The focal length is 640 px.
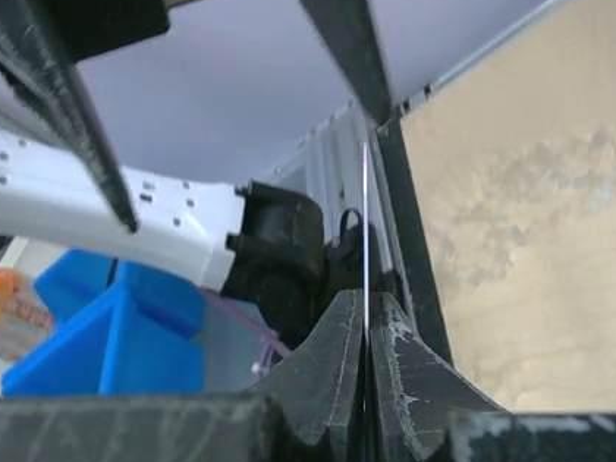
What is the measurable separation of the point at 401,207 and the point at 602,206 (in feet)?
0.668

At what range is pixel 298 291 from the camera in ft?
1.506

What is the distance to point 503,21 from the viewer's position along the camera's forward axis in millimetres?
672

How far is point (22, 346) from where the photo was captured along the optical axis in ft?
2.742

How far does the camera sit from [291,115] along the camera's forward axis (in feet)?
2.471

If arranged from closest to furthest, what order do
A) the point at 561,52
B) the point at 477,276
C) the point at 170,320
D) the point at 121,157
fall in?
the point at 477,276, the point at 561,52, the point at 170,320, the point at 121,157

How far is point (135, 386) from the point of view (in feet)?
1.949

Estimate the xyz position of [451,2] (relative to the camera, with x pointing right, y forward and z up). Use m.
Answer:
(0.153, 0.656, 0.245)

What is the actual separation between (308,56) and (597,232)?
39.0 centimetres

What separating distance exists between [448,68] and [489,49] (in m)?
0.059

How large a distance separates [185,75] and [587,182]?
445 mm

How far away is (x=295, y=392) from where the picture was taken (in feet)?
0.279

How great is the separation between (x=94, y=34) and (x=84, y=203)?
209mm

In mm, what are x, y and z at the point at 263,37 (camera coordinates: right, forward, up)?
(-47, 679, 207)

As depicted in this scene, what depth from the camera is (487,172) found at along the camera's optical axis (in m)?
0.539

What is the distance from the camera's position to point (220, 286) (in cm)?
45.9

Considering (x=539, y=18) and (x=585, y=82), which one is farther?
(x=539, y=18)

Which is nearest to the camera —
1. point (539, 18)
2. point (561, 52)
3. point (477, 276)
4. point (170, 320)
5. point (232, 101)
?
point (477, 276)

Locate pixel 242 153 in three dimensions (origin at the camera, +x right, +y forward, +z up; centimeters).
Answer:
(-7.8, 78.9, 9.6)

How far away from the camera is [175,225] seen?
1.438 ft

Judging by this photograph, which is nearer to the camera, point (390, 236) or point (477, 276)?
point (477, 276)

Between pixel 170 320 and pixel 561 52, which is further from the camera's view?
pixel 170 320

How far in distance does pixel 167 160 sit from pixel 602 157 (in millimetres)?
512
